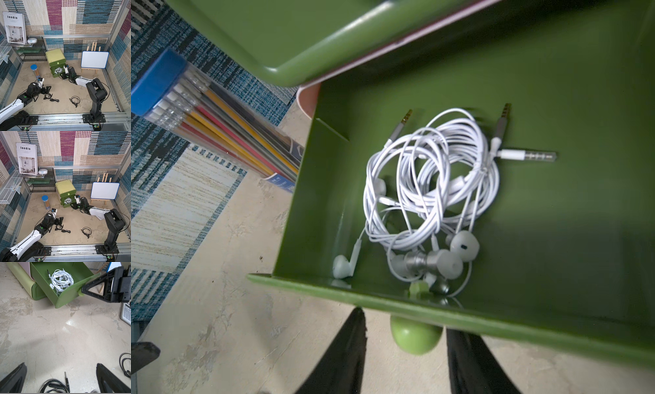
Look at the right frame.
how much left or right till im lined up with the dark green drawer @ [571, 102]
3.4 in right
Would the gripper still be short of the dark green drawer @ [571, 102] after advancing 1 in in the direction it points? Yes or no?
yes
